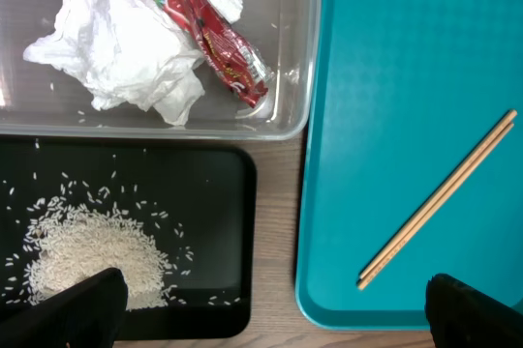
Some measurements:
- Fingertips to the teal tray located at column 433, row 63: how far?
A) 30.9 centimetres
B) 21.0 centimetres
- A
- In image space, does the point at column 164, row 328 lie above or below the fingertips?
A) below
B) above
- A
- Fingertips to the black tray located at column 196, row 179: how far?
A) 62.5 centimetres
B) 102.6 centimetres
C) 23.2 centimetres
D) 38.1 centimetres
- C
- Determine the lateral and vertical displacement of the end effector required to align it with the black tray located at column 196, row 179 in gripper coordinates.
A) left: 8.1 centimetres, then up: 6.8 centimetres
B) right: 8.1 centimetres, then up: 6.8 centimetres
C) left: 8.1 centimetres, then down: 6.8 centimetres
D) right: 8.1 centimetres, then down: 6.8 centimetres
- C
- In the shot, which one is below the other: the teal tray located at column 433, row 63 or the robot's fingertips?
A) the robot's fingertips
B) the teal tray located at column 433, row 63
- A
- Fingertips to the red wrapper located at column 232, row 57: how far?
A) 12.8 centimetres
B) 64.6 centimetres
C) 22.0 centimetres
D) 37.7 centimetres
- C
